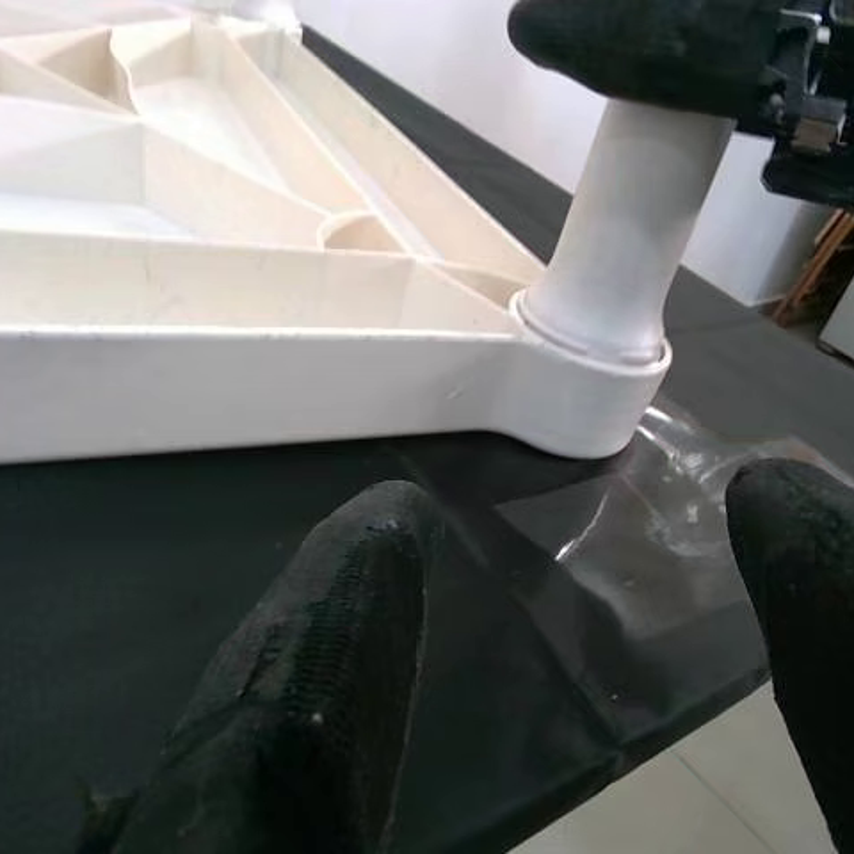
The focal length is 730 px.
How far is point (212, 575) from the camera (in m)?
0.165
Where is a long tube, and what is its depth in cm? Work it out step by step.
Position in the image: (595, 303)
Endpoints: (571, 209), (685, 246)
Size in the image = √((685 - 571)² + (246 - 209)²) = 120 px
True size ≈ 3.6 cm
Depth = focal length · true size / size in the image = 730 · 3.6 / 120 = 21.9 cm
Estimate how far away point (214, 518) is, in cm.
17.9
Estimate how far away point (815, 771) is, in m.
0.075
